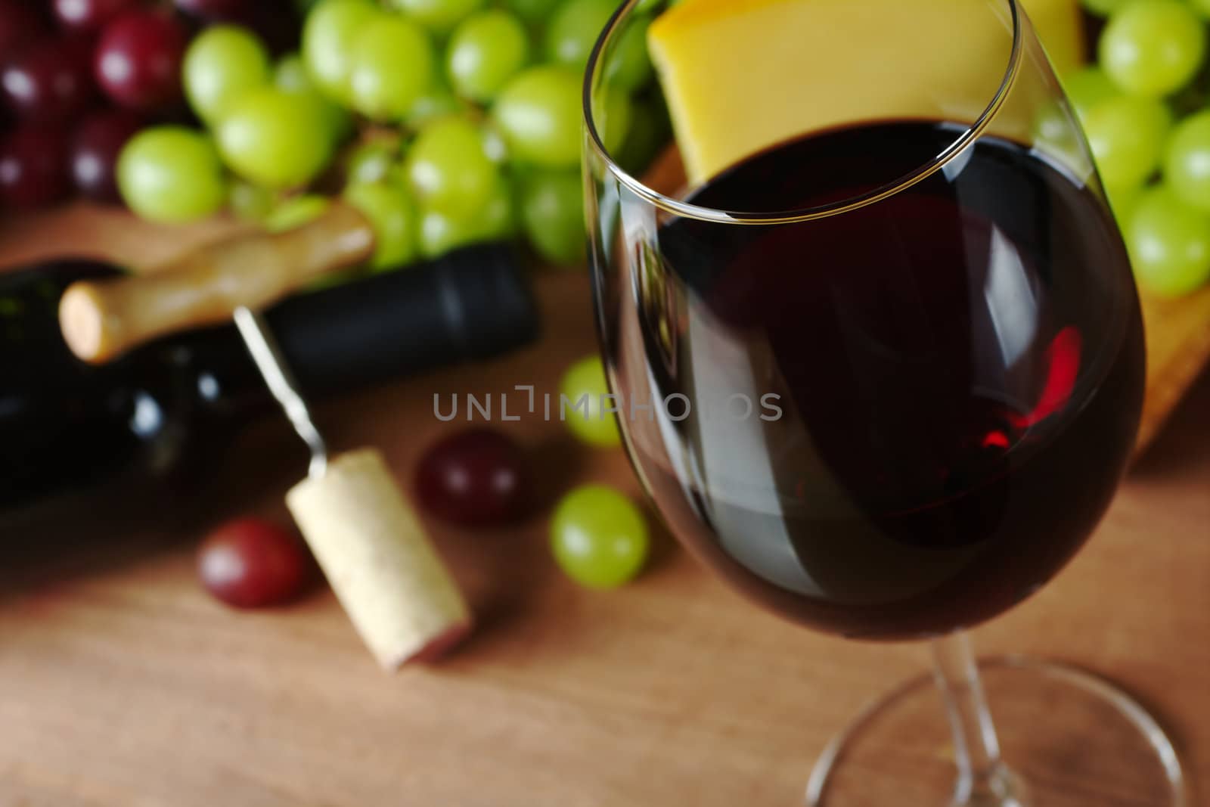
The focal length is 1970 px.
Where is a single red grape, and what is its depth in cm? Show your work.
Position in the image: (253, 564)
Edge pixels: (197, 558), (311, 570)
Apparent size = sqrt((311 - 197)^2 + (570 - 558)^2) = 115 px
True size: about 2.4 cm
Depth = focal length * true size / apparent size = 1970 * 2.4 / 115 = 41.1 cm
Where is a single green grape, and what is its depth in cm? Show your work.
Position in the image: (275, 138)
Edge pixels: (219, 125), (330, 150)
Apparent size = sqrt((330 - 219)^2 + (150 - 125)^2) = 114 px
True size: about 2.7 cm
Depth = focal length * true size / apparent size = 1970 * 2.7 / 114 = 46.7 cm
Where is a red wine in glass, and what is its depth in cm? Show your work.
Position in the image: (888, 379)
Edge pixels: (663, 513), (1117, 237)
Apparent size = sqrt((1117 - 663)^2 + (513 - 237)^2) = 531 px
True size: about 7.8 cm
Depth = focal length * true size / apparent size = 1970 * 7.8 / 531 = 28.9 cm
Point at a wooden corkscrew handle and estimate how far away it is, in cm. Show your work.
Position in the image: (209, 284)
Edge pixels: (64, 334), (372, 230)
Apparent size = sqrt((372 - 64)^2 + (334 - 230)^2) = 325 px
True size: about 6.7 cm
Depth = focal length * true size / apparent size = 1970 * 6.7 / 325 = 40.6 cm
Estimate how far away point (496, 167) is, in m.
0.439
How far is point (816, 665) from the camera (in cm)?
37.3
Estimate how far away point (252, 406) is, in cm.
42.3
